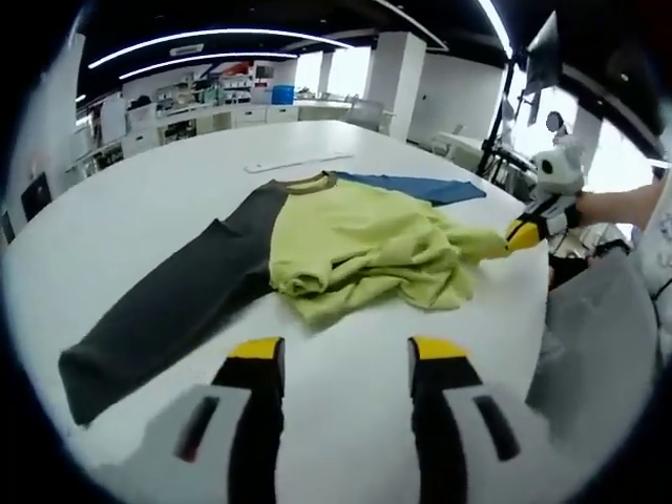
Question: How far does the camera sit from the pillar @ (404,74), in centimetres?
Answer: The pillar @ (404,74) sits about 320.3 cm away.

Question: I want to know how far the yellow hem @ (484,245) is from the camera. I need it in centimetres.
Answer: It's about 25.4 cm away.

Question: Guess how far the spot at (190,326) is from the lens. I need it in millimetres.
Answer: I'd estimate 161 mm.

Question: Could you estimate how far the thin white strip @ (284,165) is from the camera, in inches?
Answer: Somewhere near 18.6 in.

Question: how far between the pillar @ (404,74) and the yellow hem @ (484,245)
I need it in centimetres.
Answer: Looks like 456.8 cm.

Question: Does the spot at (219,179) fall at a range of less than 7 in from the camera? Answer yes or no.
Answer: no

